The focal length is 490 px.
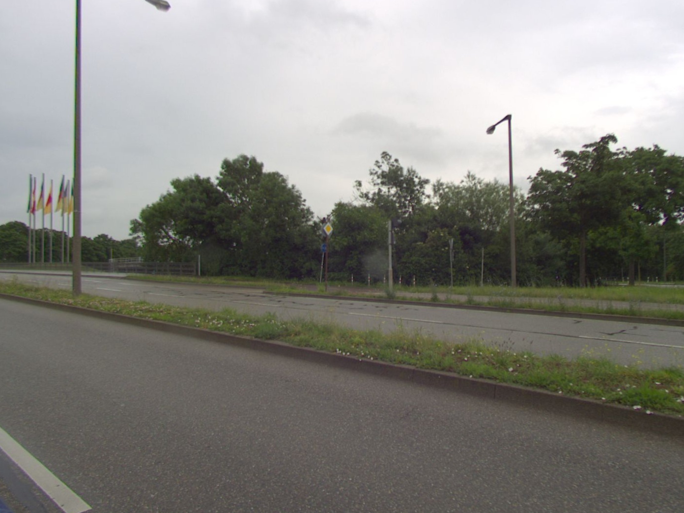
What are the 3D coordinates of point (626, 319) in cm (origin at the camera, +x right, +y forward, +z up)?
(712, 1194, -152)

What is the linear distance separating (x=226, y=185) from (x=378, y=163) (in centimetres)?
1923

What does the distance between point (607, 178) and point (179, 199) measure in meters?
31.1

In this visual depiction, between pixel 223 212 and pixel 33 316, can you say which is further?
pixel 223 212

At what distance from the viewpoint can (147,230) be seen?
145 feet

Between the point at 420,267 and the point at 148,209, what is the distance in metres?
28.0

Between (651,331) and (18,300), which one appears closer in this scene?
(651,331)

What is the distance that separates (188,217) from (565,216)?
27.4 m

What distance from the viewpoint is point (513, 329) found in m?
10.1

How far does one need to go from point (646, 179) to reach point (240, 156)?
38401 millimetres

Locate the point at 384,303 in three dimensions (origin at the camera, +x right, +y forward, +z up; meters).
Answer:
(1.53, 17.28, -1.60)

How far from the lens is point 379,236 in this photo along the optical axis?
1365 inches

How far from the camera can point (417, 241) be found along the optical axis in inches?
1534

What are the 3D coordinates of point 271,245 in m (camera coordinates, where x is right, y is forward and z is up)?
(-5.27, 37.26, 0.80)

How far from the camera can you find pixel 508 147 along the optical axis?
69.9 ft

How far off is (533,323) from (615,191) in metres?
21.8

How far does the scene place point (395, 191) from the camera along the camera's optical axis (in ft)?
166

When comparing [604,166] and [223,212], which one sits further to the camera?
[223,212]

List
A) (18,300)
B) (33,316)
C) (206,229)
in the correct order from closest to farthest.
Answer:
(33,316), (18,300), (206,229)

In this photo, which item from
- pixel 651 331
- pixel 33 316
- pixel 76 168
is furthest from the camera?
pixel 76 168

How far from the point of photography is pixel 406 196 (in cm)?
4804

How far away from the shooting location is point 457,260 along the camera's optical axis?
3459cm

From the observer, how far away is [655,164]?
47677 mm
